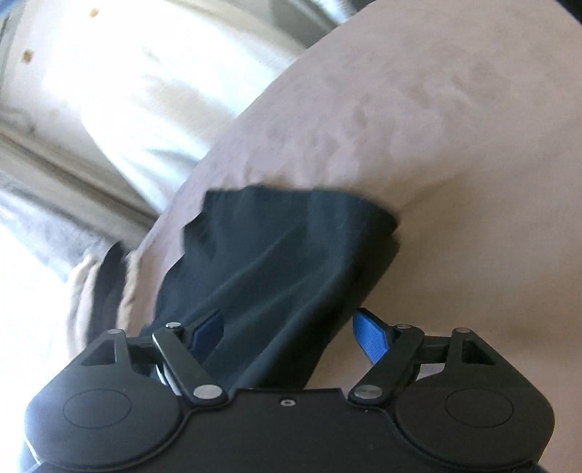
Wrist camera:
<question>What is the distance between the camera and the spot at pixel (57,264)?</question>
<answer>The depth is 93.5 centimeters.</answer>
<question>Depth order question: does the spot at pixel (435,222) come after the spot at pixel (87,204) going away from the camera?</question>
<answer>No.</answer>
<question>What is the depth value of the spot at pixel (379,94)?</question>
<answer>Maybe 24.5 centimeters.</answer>
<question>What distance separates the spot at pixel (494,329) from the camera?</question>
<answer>I'd say 10.2 centimeters.</answer>
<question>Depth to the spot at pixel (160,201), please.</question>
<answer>Somewhere near 104.2 centimeters.</answer>
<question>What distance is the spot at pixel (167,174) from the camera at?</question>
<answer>Close to 94.0 centimeters.</answer>
